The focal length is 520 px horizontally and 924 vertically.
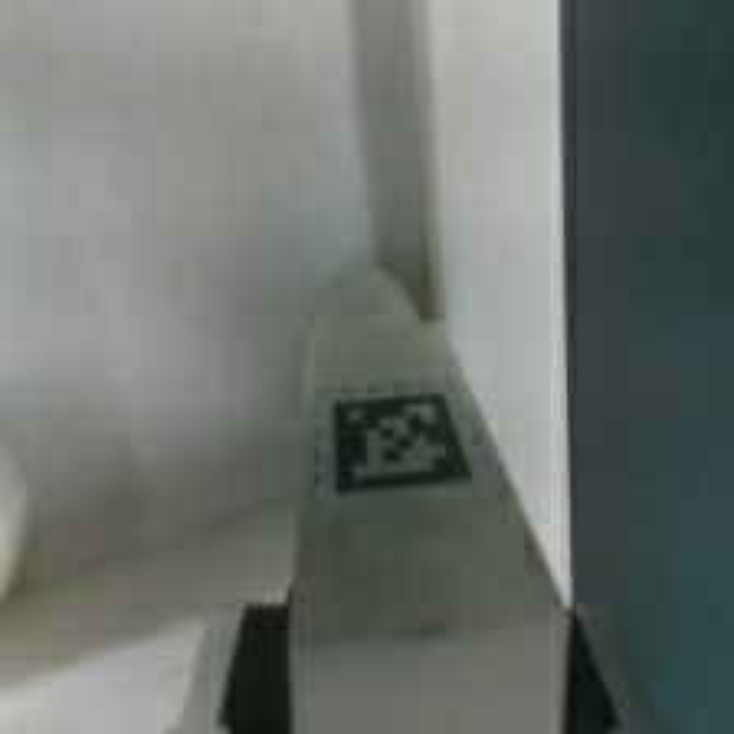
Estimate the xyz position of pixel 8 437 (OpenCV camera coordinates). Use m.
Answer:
(-0.101, 0.012, 0.144)

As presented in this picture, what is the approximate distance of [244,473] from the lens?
0.150 metres

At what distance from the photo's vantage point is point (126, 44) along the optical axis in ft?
0.417

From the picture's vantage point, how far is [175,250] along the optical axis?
5.41 inches

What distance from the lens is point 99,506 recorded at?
0.489ft

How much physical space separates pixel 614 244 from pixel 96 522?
6.10 inches

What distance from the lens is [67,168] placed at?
132 mm

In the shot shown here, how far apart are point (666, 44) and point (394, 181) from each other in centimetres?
7.5

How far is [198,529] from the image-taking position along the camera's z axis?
15.2cm

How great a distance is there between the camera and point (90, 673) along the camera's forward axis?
131 millimetres

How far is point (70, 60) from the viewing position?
0.417 feet

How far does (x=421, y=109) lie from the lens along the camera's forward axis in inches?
5.31

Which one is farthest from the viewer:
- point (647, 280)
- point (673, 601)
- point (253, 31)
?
point (673, 601)

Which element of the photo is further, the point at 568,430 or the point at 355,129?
the point at 568,430

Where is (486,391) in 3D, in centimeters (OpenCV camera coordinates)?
(2.8, 0.4, 12.4)

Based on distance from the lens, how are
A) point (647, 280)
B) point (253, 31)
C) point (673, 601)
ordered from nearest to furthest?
1. point (253, 31)
2. point (647, 280)
3. point (673, 601)

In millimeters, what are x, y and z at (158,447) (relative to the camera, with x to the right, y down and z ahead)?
(-60, 14, 147)

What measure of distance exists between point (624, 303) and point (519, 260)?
0.052 m

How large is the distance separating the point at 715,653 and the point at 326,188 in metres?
0.160

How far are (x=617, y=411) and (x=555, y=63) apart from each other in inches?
2.91

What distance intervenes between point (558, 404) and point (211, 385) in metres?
0.092

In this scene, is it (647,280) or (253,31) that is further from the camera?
(647,280)

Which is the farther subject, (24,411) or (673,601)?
(673,601)
